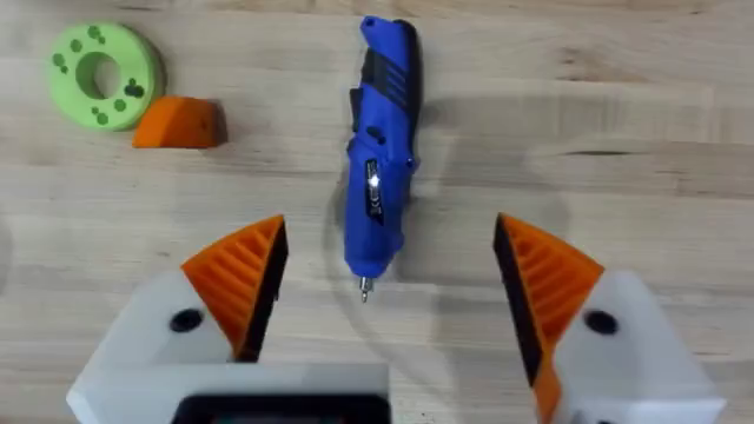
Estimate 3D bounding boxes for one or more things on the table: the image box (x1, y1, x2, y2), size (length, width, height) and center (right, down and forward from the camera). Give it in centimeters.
1. orange plastic block: [132, 97, 218, 148]; [3.6, 2.7, 8.7]; [-14.7, -6.8, 32.9] cm
2. blue electric screwdriver: [344, 16, 423, 302]; [21.9, 5.3, 4.5]; [0.3, -3.7, 34.8] cm

